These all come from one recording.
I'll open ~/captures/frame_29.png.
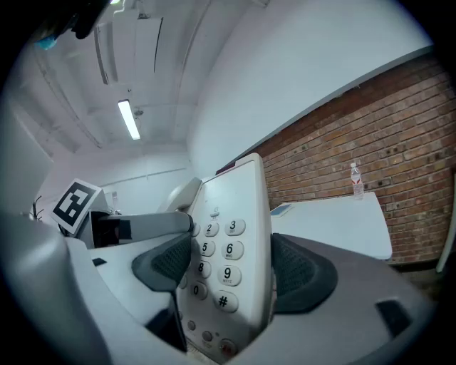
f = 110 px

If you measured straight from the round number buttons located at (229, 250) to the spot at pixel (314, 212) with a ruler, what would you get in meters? 0.798 m
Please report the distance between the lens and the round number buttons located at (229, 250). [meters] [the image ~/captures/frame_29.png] 0.075 m
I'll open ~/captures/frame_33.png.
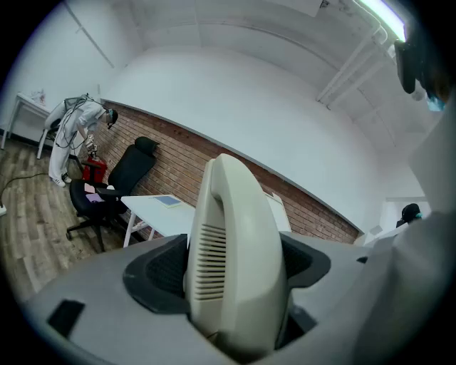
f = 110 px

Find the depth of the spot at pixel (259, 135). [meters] 0.995 m
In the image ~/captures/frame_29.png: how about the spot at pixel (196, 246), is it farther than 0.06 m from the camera Yes
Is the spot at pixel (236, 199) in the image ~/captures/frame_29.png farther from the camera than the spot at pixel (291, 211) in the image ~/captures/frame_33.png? No
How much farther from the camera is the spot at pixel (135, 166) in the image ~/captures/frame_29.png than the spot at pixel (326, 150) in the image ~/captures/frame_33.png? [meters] 1.648 m
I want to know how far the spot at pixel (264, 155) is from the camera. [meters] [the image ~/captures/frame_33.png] 0.982 m
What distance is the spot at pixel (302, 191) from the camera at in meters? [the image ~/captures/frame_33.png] 1.027 m
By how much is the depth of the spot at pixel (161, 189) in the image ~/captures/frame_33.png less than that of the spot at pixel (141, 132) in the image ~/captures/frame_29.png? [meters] 1.256 m
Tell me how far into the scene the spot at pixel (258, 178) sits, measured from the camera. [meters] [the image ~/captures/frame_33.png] 1.110 m
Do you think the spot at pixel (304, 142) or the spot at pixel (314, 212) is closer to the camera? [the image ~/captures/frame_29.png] The spot at pixel (314, 212)
